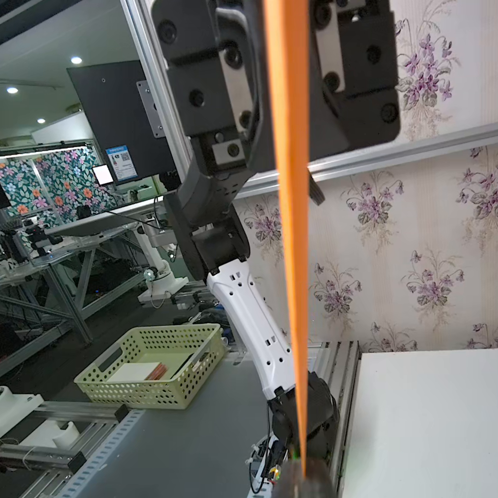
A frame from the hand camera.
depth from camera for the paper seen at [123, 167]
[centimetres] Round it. Maybe 77 centimetres.
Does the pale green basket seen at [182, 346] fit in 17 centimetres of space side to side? no
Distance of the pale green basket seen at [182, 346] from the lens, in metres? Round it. The pale green basket seen at [182, 346] sits about 0.90 metres away.
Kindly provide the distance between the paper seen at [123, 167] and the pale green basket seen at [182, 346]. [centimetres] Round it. approx 44 centimetres
